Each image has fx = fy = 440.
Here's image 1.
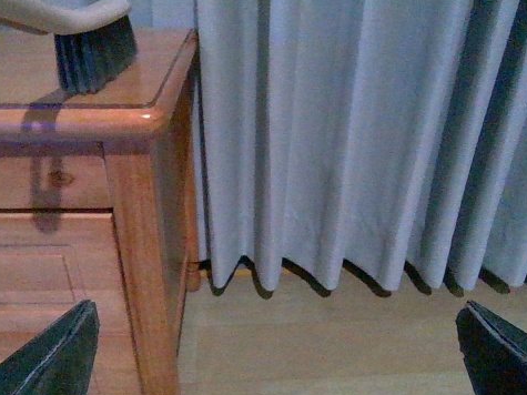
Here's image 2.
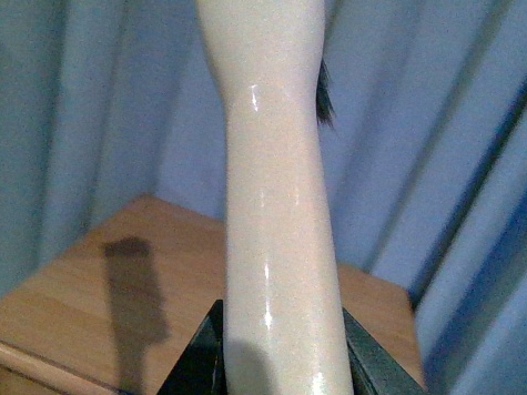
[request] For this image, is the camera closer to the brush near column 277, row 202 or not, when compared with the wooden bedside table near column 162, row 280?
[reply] Yes.
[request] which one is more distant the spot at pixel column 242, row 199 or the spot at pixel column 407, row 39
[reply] The spot at pixel column 407, row 39.
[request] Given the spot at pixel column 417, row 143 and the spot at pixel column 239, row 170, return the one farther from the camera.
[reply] The spot at pixel column 417, row 143.
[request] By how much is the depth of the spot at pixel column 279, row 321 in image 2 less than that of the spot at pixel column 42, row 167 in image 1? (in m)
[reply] 0.294 meters.
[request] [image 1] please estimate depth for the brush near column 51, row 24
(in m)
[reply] ~0.331 meters.
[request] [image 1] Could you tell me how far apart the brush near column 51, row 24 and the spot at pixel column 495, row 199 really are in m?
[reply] ~0.755 meters.
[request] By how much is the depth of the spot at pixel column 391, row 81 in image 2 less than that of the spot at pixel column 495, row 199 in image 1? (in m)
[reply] 0.160 meters.
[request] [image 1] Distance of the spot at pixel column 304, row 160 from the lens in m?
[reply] ~0.807 meters.
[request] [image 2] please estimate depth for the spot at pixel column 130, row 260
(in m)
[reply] ~0.598 meters.
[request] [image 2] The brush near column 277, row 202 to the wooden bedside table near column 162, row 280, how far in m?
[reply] ~0.515 meters.
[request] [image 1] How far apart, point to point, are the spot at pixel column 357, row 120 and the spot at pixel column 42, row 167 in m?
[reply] ~0.506 meters.
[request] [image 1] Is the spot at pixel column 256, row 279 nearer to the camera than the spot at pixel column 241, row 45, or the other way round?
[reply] The spot at pixel column 241, row 45.
